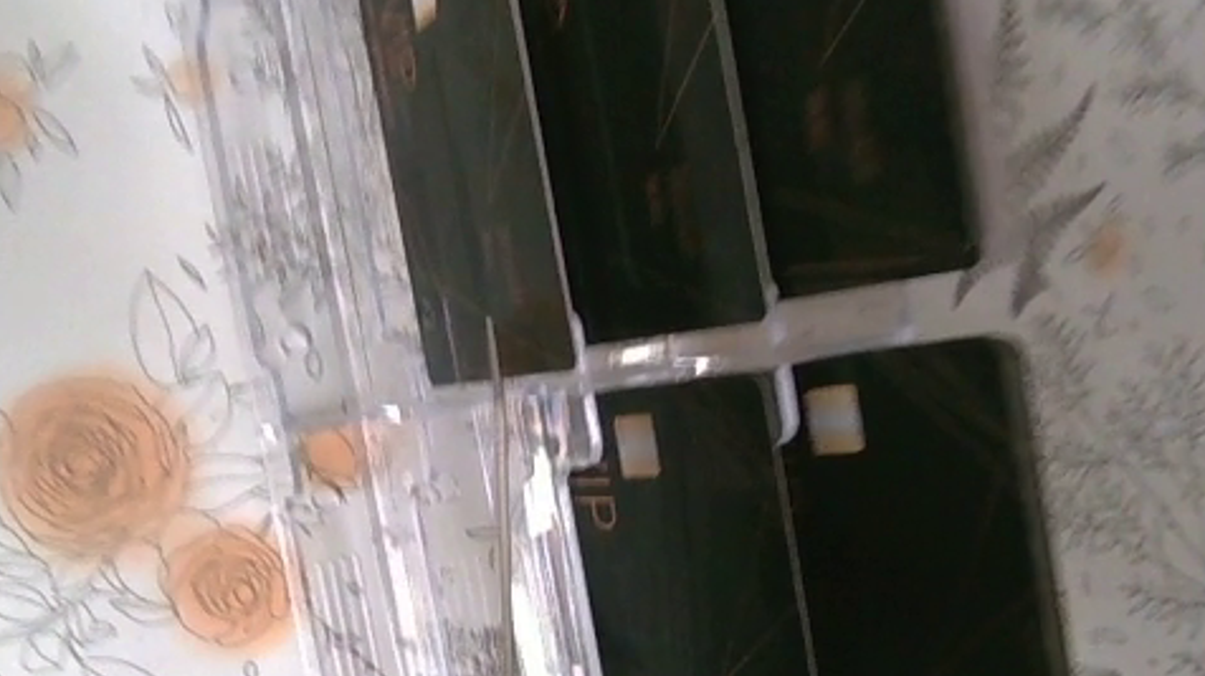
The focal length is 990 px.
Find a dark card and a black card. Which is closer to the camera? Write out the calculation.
Dark card: pixel (834, 1), depth ~ 14.4 cm
Black card: pixel (439, 8), depth ~ 18.0 cm
Compare the depths: 14.4 < 18.0
Answer: dark card
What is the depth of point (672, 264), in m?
0.16
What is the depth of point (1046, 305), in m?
0.28
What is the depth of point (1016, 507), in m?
0.14
